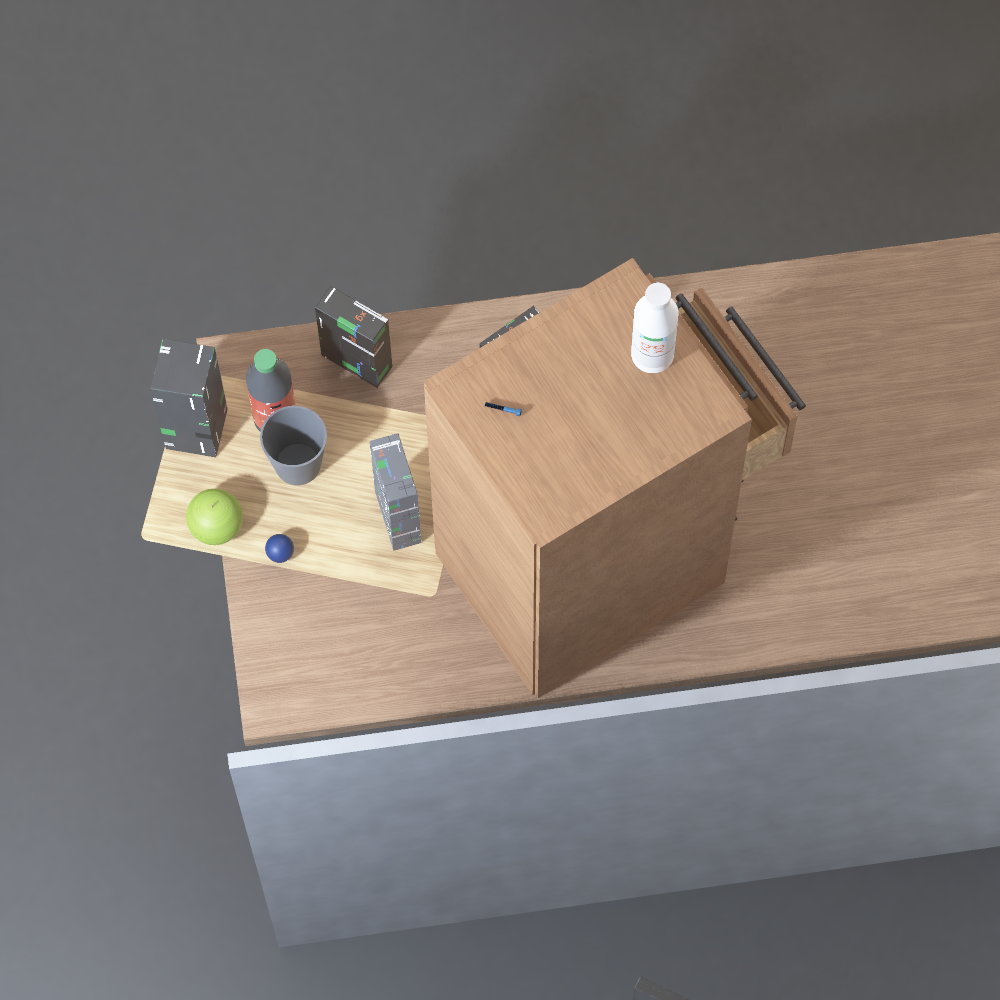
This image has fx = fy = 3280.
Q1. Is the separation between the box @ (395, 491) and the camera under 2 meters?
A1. No.

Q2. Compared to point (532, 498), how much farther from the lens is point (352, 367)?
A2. 0.66 meters.

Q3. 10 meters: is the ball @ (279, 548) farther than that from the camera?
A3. No.

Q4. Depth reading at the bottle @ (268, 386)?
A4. 4.43 meters.

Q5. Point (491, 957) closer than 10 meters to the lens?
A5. Yes.

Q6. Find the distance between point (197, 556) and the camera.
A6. 5.17 meters.

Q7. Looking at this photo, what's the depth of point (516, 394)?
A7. 3.98 meters.

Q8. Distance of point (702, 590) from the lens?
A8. 4.46 meters.

